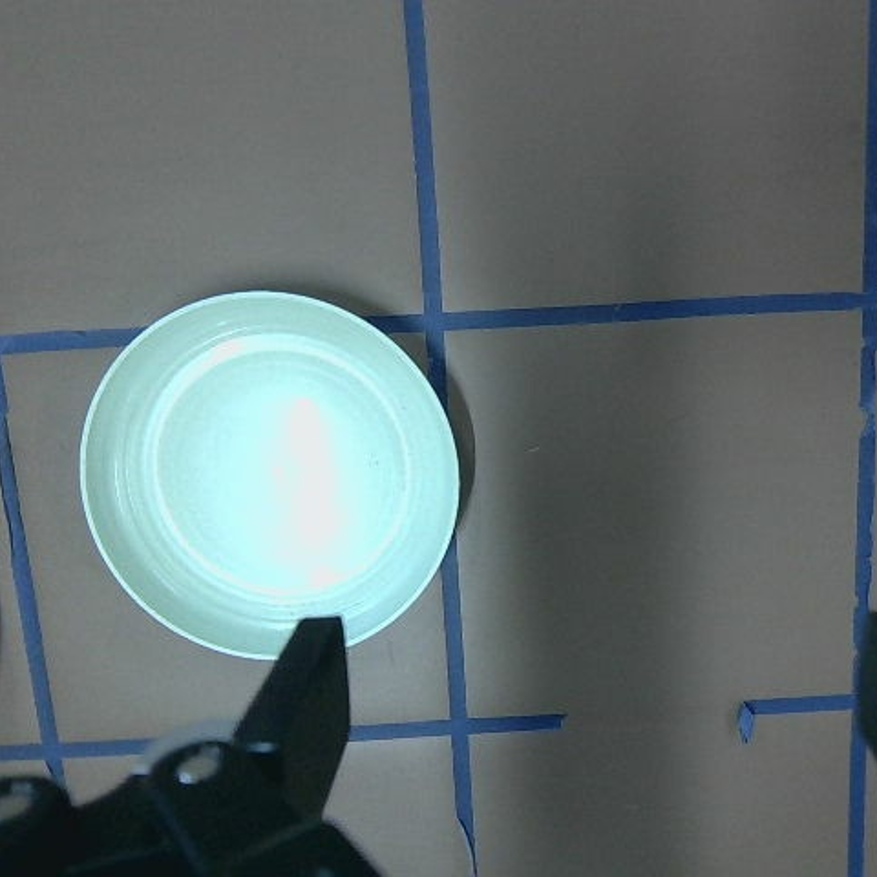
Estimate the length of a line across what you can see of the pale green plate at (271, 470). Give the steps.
Actual size: about 19.4 cm
Opposite edges: (85, 504), (453, 440)
Size in the image = sqrt((453 - 85)^2 + (504 - 440)^2) = 374 px
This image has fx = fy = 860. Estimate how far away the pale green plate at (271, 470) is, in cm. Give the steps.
Distance = focal length * actual size / size in the image = 860 * 19.4 / 374 = 44.6 cm
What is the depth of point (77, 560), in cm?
47.6
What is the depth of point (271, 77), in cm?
43.2
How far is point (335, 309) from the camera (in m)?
0.429
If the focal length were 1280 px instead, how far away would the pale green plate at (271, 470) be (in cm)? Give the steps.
Distance = focal length * actual size / size in the image = 1280 * 19.4 / 374 = 66.4 cm
